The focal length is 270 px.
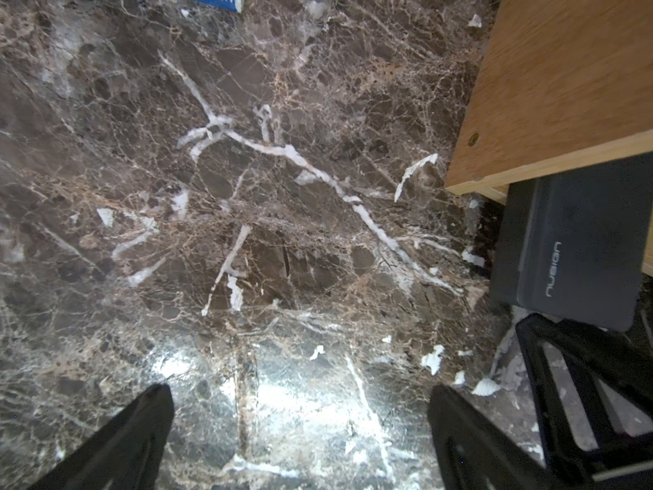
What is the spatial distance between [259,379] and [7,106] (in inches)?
7.67

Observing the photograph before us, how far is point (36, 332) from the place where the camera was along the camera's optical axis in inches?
5.16

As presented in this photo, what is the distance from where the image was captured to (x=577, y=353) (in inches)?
5.95

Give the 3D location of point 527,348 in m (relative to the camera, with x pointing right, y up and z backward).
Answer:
(0.116, -0.056, -0.172)

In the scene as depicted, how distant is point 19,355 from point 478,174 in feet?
0.874

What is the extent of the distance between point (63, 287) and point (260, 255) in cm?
10.7

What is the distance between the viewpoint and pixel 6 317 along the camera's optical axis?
0.418 feet

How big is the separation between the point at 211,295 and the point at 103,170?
88 mm

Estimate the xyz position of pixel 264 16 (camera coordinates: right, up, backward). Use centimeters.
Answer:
(-3.8, 12.7, -16.0)

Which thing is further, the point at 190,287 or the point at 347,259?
the point at 347,259

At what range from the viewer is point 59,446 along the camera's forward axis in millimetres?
135

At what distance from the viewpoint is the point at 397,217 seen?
18.4 cm

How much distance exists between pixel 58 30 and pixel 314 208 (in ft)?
0.543

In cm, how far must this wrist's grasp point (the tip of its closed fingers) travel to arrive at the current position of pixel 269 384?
7.8

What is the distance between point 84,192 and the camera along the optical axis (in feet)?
0.448

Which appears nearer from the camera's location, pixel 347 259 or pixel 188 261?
pixel 188 261

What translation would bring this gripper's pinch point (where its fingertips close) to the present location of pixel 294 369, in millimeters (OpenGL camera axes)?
(-11, -21, -72)

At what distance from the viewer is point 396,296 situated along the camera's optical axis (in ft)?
0.605

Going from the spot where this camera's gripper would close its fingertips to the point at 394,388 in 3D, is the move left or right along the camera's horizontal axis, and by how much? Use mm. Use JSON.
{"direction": "right", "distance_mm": 53}

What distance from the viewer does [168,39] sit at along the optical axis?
147 mm

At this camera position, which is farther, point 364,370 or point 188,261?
point 364,370

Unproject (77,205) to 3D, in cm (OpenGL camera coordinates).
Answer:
(-13.6, 2.0, -13.6)

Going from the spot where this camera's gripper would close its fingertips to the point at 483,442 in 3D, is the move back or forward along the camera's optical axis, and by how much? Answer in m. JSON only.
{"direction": "back", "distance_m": 0.019}

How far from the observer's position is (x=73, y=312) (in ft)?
0.445

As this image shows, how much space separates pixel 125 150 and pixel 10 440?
158mm
